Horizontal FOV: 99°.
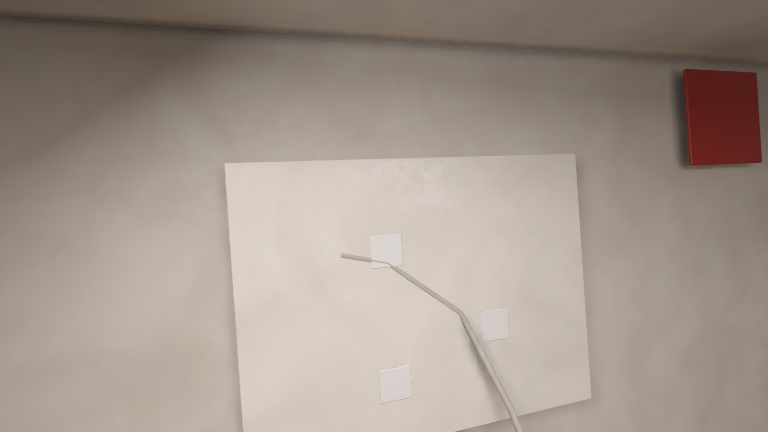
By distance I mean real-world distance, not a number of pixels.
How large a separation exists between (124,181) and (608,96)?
1793 millimetres

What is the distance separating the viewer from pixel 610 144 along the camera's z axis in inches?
54.52

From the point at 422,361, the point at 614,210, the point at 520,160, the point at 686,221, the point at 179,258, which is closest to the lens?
the point at 179,258

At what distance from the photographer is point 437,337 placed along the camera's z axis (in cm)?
112.7

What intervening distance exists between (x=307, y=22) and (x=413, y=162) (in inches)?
21.46

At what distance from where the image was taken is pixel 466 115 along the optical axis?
48.31 inches

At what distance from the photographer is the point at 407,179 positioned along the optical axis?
43.65 inches

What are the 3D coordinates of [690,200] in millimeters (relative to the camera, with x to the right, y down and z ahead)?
(1380, -70, 1488)

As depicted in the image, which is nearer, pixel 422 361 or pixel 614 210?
pixel 422 361

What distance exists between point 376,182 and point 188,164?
575 millimetres

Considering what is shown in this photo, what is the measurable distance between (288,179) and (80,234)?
59.3 cm

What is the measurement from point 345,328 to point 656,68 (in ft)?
5.592

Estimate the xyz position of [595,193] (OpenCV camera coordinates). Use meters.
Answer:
(0.872, -0.093, 1.363)

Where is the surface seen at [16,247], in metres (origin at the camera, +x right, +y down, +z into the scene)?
(-0.998, 0.086, 0.898)

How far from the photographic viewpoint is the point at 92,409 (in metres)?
0.935

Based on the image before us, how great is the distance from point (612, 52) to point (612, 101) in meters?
0.201

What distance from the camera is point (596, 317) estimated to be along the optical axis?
135.6cm

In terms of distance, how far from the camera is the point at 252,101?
1.048 m

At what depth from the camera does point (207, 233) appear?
1012 millimetres

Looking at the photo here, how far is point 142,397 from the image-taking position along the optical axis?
965 millimetres

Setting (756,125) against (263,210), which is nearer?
(263,210)

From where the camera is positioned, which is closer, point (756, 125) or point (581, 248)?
point (581, 248)

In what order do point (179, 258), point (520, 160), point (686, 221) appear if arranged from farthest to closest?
point (686, 221) > point (520, 160) > point (179, 258)
